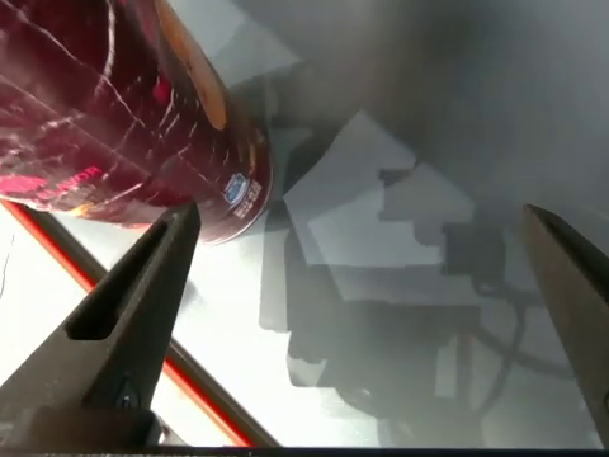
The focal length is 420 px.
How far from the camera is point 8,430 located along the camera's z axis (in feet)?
0.208

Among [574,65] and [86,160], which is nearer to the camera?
[86,160]

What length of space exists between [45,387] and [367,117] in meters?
0.196

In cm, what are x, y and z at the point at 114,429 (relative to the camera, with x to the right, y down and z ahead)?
(-2.8, 2.9, 6.2)

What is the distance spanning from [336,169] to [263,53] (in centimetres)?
8.1

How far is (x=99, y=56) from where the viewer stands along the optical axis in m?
0.077

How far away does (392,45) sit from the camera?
0.770 feet

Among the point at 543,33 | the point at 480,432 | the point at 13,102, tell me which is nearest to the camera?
the point at 13,102

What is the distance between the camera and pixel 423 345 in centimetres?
19.7

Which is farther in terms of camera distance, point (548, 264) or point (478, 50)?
point (478, 50)

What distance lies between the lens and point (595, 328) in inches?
3.26

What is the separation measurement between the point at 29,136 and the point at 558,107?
0.244 meters

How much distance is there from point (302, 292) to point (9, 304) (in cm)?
15.4

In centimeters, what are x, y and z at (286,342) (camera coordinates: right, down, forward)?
(-0.8, 5.5, 20.1)

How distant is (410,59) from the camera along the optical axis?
0.762 ft

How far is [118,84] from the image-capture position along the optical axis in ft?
0.275

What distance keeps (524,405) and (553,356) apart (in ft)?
0.092

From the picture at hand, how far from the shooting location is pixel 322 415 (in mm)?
192

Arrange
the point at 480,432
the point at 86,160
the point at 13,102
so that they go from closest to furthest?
the point at 13,102 < the point at 86,160 < the point at 480,432

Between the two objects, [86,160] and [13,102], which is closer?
[13,102]

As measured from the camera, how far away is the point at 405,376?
19.4cm

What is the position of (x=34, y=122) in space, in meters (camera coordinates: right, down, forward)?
(-0.048, -0.019, 0.076)

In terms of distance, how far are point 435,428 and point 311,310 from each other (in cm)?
7.9
